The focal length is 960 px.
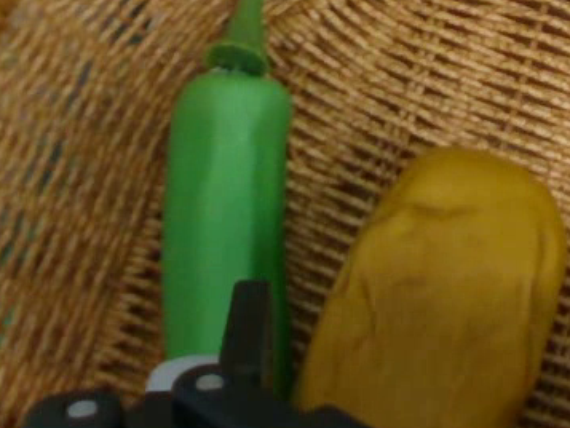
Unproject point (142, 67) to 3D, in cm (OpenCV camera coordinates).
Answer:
(-3.6, -3.7, 24.7)

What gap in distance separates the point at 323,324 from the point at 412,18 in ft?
0.307

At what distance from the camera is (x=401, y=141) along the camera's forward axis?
25.1 cm

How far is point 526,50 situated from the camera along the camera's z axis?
249 millimetres

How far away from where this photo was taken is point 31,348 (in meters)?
0.247

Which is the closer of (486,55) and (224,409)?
(224,409)

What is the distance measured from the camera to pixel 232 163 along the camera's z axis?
22.6 centimetres

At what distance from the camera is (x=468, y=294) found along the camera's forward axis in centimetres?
19.8

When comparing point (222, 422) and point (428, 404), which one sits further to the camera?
point (428, 404)

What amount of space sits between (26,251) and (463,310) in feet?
0.367

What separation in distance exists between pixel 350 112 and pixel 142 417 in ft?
0.429

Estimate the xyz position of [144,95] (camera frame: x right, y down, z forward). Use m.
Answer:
(-0.036, -0.031, 0.249)

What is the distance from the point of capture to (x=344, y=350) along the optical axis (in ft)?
0.662

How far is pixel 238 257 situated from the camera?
227mm

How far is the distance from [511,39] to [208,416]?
0.514 feet

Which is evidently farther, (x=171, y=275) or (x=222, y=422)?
(x=171, y=275)

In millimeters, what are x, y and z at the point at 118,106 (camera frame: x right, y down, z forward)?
(-42, -27, 247)

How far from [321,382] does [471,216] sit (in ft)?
0.155

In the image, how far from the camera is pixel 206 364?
0.144 m

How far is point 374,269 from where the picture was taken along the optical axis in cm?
20.2
